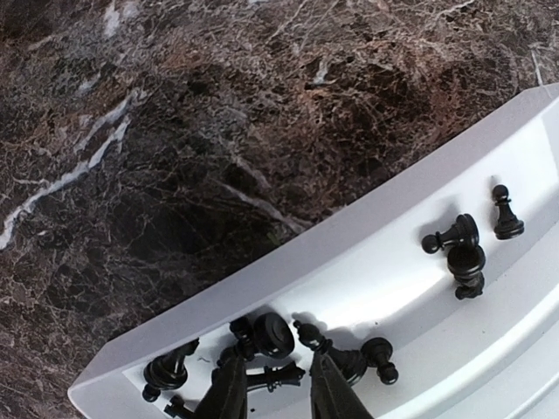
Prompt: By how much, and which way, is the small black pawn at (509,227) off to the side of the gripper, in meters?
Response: Approximately 0.105 m to the right.

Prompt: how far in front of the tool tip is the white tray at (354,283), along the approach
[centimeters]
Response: 3.4 cm along the approach axis.

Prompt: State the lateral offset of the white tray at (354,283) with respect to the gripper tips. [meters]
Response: Looks like 0.031 m to the right.

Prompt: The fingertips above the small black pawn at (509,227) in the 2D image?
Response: No.

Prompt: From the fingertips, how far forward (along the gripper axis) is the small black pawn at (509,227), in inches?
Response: Around 1.3 in to go.

